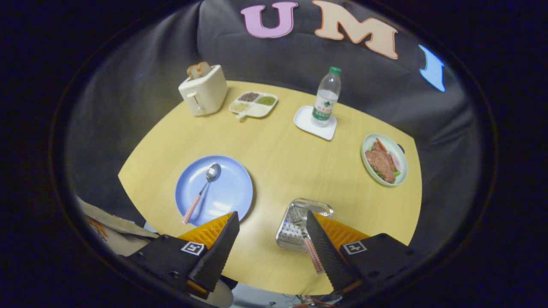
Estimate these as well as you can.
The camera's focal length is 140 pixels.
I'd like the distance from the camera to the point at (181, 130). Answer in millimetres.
443mm
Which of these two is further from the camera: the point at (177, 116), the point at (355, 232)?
the point at (177, 116)
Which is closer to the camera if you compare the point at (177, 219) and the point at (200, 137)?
the point at (177, 219)
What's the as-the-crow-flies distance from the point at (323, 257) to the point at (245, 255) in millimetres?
260mm
